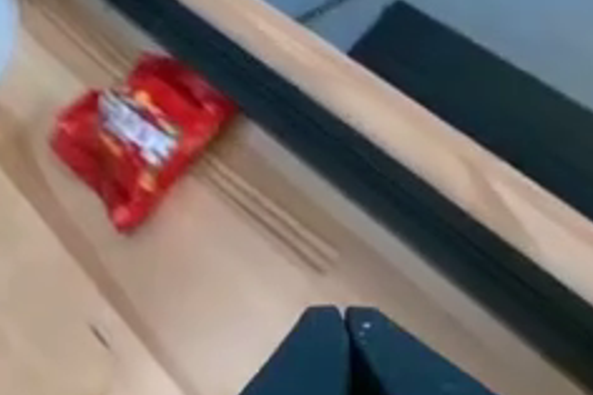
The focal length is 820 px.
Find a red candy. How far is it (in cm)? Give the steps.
Location: (134, 134)
Opposite edges: (88, 184), (185, 69)
Span in the image = √((185 − 88)² + (184 − 69)²) = 150 px
Actual span ≈ 6.7 cm
Distance = focal length × actual span ÷ span in the image = 820 × 6.7 ÷ 150 = 36.6 cm
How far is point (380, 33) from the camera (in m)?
0.781
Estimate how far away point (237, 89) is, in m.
0.336
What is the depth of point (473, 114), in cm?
70.5
